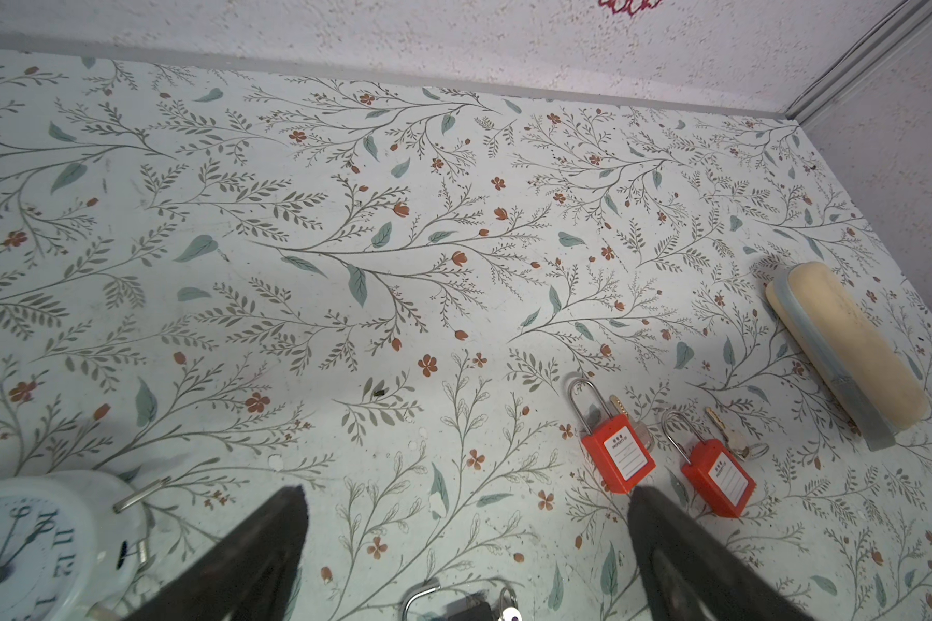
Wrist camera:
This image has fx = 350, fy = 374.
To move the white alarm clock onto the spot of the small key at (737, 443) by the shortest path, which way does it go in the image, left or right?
right
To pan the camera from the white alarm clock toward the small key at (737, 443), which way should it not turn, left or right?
left
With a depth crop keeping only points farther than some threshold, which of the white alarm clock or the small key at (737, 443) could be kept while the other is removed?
the small key
